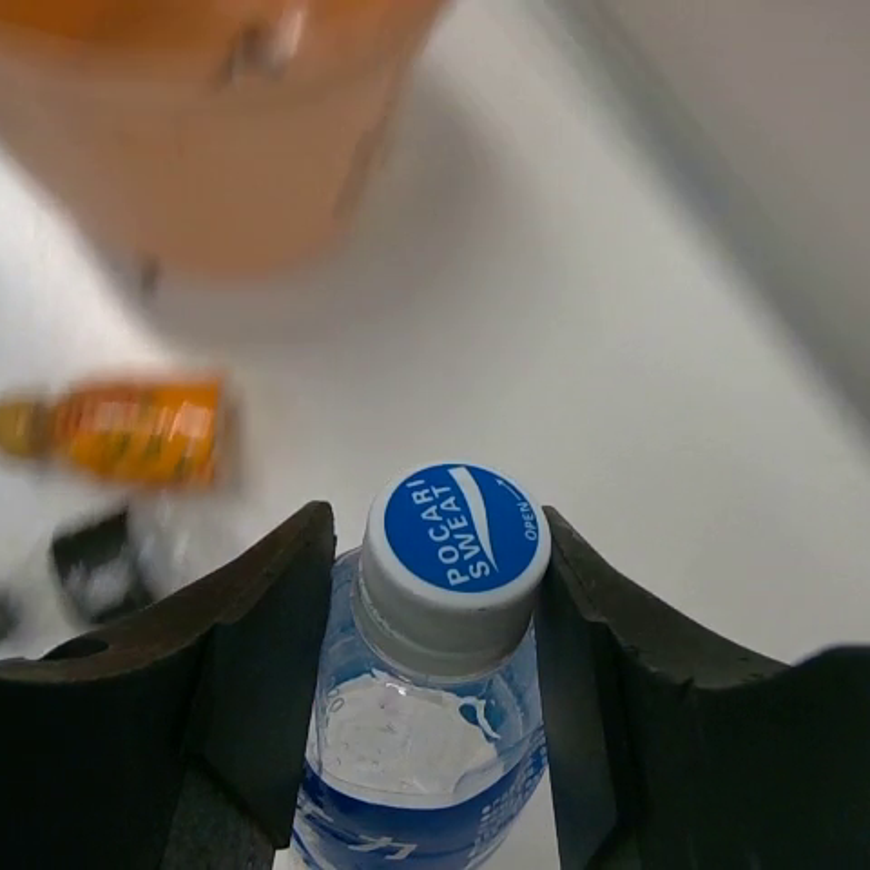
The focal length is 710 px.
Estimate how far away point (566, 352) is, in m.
0.490
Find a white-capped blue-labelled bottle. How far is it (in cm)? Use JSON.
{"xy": [428, 751], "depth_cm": 12.6}
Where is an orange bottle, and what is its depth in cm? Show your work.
Location: (138, 434)
Endpoints: (109, 383), (109, 481)
Apparent span = 481 − 383 = 98 px
Real span ≈ 5.2 cm
Distance = focal length × real span / apparent span = 710 × 5.2 / 98 = 37.7 cm
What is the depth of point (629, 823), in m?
0.068
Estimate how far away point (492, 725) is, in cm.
12.7
